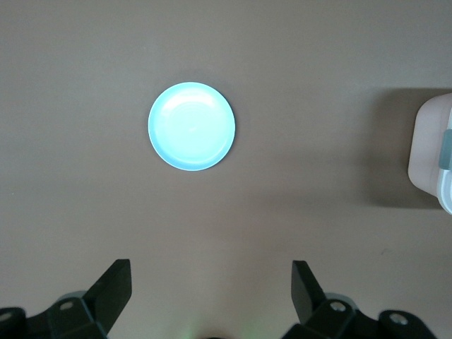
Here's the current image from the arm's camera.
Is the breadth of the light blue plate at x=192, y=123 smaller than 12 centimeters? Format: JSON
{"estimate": false}
